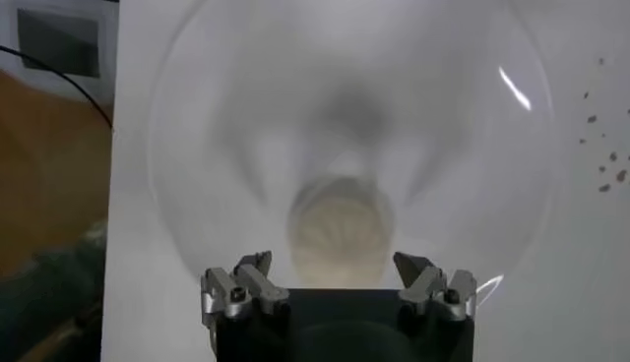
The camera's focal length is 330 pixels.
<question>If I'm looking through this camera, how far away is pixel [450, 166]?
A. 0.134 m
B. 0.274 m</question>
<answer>B</answer>
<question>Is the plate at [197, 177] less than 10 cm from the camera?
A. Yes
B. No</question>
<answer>B</answer>
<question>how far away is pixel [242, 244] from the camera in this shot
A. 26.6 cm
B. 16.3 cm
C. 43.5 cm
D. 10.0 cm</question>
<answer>A</answer>
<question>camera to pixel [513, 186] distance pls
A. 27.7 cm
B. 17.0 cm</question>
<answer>A</answer>
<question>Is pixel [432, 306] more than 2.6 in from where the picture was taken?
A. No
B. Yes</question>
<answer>B</answer>
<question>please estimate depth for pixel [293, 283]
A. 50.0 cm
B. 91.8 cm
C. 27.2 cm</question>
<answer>C</answer>
